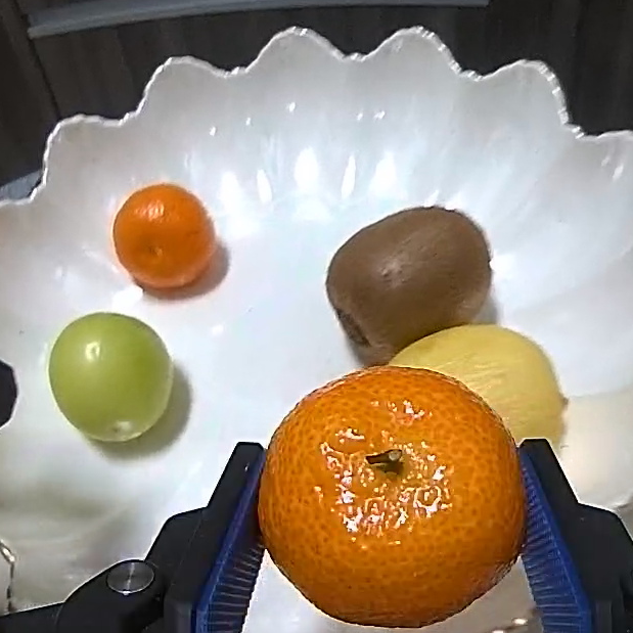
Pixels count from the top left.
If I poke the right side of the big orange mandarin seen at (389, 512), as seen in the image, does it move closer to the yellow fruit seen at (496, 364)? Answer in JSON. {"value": "no"}
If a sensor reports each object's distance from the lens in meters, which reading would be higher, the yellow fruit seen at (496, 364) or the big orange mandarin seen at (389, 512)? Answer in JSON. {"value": "the yellow fruit"}
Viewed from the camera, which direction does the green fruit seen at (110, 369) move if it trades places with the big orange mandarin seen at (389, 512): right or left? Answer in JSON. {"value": "right"}
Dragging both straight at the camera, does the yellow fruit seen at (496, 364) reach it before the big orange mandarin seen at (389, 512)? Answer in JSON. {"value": "no"}
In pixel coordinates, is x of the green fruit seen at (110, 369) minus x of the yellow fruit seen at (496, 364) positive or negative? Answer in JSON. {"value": "negative"}
